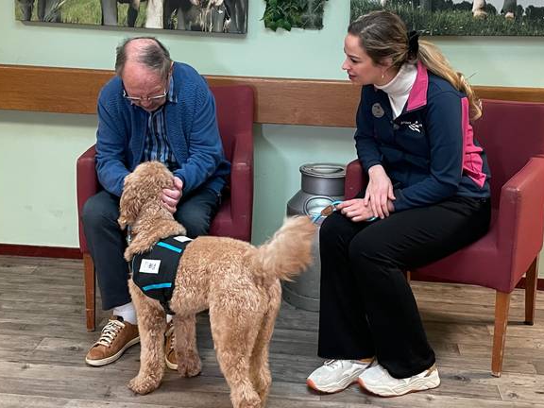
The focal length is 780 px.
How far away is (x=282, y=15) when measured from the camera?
338 centimetres

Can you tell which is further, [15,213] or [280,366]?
[15,213]

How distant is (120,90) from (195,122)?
29 centimetres

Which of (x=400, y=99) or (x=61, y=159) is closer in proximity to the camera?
(x=400, y=99)

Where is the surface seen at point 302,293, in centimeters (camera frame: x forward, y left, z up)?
(333, -13, -38)

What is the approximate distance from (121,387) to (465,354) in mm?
1264

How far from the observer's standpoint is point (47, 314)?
3.21 m

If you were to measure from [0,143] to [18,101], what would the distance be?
1.08 ft

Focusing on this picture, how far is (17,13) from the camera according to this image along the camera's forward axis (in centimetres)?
354

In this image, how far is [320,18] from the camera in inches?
134

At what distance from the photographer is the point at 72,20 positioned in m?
3.51

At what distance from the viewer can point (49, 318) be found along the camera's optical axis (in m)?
3.17

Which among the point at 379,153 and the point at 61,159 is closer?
the point at 379,153

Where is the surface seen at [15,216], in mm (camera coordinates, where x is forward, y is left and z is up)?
(3847, 1246, -62)

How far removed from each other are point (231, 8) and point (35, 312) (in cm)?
153

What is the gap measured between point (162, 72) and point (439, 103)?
94 centimetres

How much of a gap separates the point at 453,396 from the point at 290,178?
4.57 ft

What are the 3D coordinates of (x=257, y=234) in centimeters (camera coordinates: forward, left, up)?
(372, 7, -15)

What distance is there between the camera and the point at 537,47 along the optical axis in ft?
10.8

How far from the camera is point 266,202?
3684 mm

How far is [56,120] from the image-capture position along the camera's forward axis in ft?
12.1
